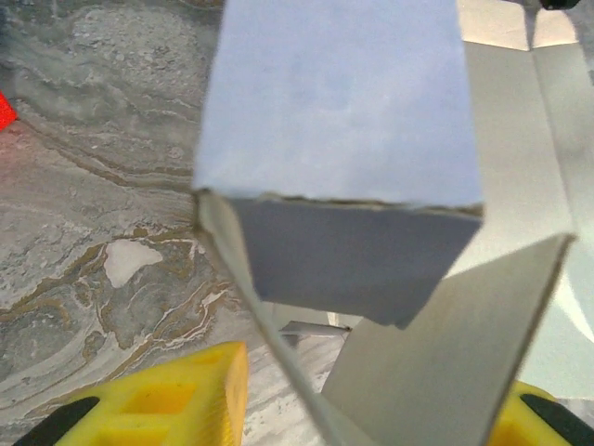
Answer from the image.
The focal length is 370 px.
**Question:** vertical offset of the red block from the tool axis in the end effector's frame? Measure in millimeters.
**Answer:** 49 millimetres up

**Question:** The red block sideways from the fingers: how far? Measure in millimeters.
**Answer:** 122 millimetres to the left

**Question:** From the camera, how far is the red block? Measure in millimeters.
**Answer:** 146 millimetres

